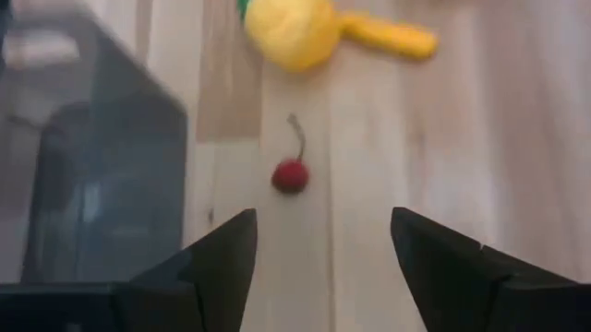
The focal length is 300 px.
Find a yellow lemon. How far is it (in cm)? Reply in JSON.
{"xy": [294, 32], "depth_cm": 15.1}
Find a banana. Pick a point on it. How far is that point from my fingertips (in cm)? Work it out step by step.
Where the fingertips would meet: pixel (325, 218), depth ~ 10.9 cm
Banana: pixel (388, 36), depth ~ 17.7 cm
Ahead = object depth - fingertip depth = 17.7 - 10.9 = 6.8 cm
Right of the fingertips ~ 4.4 cm
Down from the fingertips ~ -9.6 cm
Distance = sqrt(ahead**2 + right**2 + down**2) = sqrt(6.8**2 + 4.4**2 + (-9.6)**2) = 12.6 cm
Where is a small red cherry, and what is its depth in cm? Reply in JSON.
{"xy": [291, 175], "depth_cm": 17.4}
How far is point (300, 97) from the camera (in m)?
0.19
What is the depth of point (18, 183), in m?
0.22
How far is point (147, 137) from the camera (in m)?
0.17
